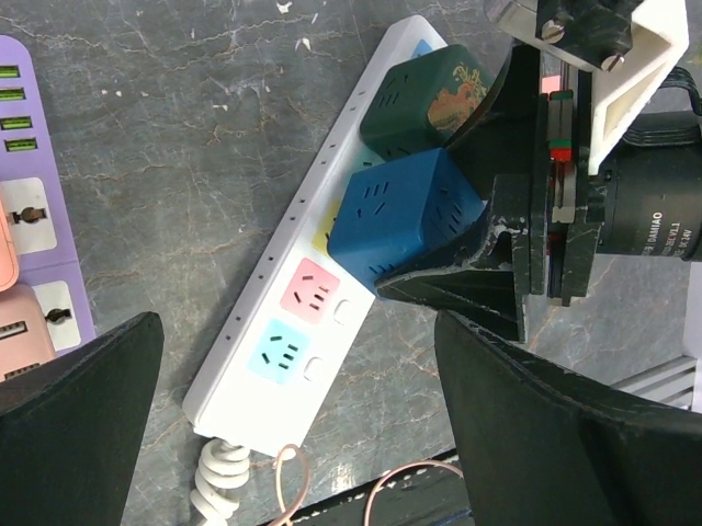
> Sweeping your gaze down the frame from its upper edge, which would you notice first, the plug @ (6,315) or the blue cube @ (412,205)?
The blue cube.
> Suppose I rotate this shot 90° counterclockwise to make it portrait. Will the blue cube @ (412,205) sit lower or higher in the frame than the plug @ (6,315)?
Higher.
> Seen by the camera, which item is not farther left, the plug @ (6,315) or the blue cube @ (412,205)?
The blue cube.
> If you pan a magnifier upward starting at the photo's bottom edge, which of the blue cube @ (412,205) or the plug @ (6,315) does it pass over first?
The plug.
